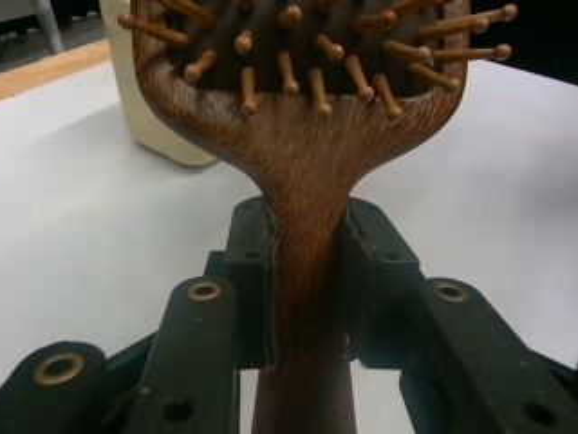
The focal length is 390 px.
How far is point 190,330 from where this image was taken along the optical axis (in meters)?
0.06

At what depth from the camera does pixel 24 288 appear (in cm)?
20.2

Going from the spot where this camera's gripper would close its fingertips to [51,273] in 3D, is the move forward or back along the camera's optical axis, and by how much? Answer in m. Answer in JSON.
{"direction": "forward", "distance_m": 0.097}

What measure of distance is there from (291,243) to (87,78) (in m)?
0.38

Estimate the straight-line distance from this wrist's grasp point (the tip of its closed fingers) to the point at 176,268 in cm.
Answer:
13.0

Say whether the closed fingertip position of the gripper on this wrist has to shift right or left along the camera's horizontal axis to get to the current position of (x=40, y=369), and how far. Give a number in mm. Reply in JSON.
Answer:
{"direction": "left", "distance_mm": 39}

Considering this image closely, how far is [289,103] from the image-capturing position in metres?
0.08

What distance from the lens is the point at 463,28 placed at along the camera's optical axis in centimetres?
8.0

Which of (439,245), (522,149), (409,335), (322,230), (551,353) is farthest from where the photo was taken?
(522,149)

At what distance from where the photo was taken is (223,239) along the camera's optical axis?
241 mm

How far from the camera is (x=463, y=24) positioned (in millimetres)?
79

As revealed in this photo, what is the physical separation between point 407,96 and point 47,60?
1.602ft

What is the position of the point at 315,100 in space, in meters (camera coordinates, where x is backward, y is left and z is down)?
(-0.083, -0.005, -0.024)

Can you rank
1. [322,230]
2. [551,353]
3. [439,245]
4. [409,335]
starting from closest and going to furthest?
[409,335]
[322,230]
[551,353]
[439,245]

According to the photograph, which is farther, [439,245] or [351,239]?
[439,245]

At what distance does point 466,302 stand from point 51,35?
1.89 metres

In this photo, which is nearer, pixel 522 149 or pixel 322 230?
pixel 322 230

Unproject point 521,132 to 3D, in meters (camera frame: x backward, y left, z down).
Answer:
(-0.369, -0.212, -0.077)

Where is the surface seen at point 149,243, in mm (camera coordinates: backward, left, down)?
(-234, 85, 16)

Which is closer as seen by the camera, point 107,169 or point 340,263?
point 340,263

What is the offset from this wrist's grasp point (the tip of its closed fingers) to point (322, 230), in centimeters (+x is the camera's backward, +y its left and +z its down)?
(2.4, -0.4, -0.5)

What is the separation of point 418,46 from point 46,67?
470mm

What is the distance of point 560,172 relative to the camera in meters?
0.33

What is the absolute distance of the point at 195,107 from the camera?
3.25 inches

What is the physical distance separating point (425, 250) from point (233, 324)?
21.3 centimetres

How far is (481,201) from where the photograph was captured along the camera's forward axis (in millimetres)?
293
